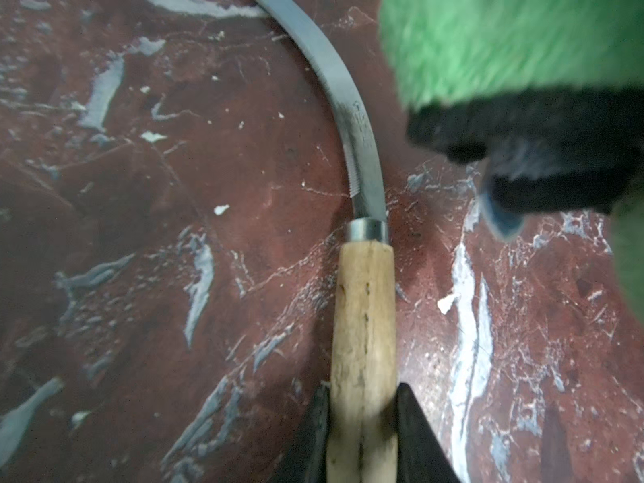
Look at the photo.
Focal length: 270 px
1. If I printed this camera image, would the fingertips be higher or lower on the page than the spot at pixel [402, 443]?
higher
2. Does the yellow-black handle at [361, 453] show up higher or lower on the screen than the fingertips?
lower
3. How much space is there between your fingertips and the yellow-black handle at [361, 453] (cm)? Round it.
2 cm
